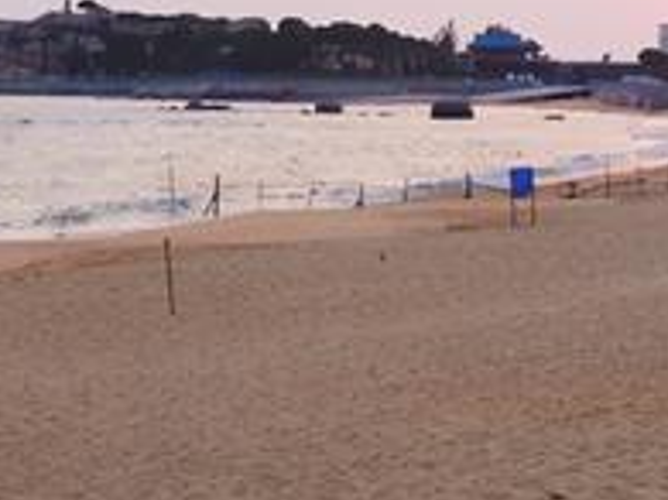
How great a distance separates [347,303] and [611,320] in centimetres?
489

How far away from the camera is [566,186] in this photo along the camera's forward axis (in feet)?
174

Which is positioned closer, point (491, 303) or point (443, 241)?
point (491, 303)

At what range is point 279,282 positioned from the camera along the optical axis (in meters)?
27.2

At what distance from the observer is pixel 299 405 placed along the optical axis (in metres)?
15.9

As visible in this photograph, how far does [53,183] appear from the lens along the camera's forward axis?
2512 inches

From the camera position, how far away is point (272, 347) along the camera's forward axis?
20.1 metres

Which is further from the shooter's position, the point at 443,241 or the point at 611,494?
the point at 443,241

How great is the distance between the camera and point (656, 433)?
1365cm

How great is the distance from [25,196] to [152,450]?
43.7 metres

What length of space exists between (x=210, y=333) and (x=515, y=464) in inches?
370

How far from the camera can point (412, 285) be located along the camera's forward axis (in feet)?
85.2

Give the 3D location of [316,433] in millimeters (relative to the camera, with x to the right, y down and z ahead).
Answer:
(-136, 1529, 14497)

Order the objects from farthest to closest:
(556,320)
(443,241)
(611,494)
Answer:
(443,241)
(556,320)
(611,494)

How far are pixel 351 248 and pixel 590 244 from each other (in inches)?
179

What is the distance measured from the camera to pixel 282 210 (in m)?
48.1

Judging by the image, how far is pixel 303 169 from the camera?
239 feet

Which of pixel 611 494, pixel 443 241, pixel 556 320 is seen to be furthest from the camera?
pixel 443 241

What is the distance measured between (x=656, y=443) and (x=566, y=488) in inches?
60.5

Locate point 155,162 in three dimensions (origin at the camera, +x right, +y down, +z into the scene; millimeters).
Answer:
(-8021, -3959, 79313)

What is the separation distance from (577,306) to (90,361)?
6.38 m

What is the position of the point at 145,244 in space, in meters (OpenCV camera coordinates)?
(-3.93, -0.11, 36.74)
